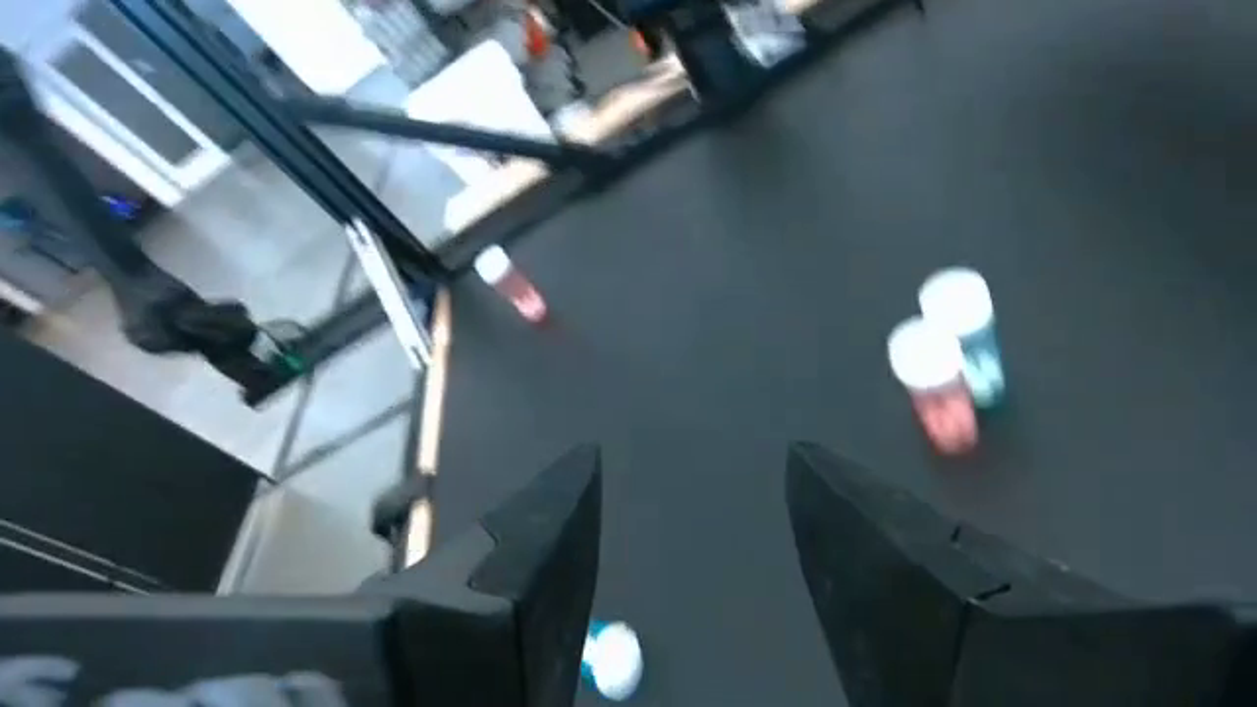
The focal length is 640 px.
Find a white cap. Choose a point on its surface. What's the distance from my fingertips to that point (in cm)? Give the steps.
Where the fingertips would meet: pixel (692, 465), depth ≈ 10.9 cm
White cap: pixel (953, 295), depth ≈ 26.4 cm
Ahead = object depth - fingertip depth = 26.4 - 10.9 = 15.5 cm
Right of the fingertips ≈ 12.4 cm
Down from the fingertips ≈ -4.4 cm
Straight-line distance = sqrt(ahead^2 + right^2 + down^2) = sqrt(15.5^2 + 12.4^2 + (-4.4)^2) = 20.3 cm
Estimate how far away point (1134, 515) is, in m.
0.24
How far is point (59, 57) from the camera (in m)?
4.28
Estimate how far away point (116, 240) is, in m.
0.52
